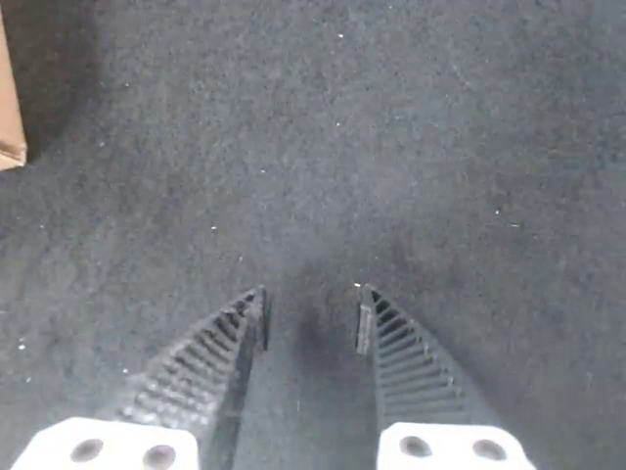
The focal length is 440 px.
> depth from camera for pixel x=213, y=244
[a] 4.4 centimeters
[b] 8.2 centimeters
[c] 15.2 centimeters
[c]
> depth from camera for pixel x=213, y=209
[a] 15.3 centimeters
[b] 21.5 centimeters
[a]
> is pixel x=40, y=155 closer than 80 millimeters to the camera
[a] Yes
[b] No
[b]
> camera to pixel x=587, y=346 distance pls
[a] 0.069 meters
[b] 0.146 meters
[b]
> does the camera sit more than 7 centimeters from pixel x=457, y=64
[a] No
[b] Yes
[b]
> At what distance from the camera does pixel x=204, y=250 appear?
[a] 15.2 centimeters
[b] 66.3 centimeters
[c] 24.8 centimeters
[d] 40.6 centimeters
[a]
